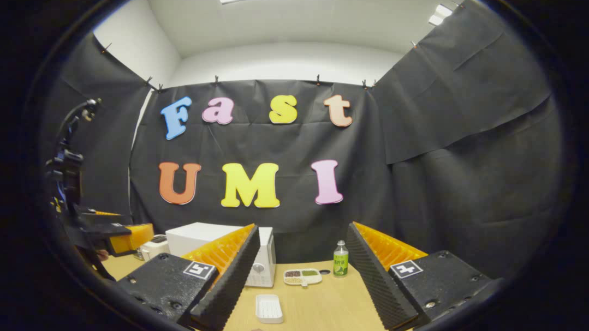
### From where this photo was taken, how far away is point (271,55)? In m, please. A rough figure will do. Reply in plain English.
Approximately 1.74 meters.

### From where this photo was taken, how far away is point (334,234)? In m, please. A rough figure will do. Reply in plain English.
Approximately 0.96 meters.

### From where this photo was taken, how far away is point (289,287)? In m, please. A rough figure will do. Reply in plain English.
Approximately 0.53 meters.

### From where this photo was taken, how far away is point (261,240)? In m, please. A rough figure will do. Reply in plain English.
Approximately 0.56 meters.

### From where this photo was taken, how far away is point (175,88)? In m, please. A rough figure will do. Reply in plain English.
Approximately 1.00 meters.

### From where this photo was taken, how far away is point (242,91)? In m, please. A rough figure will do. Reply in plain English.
Approximately 1.16 meters.

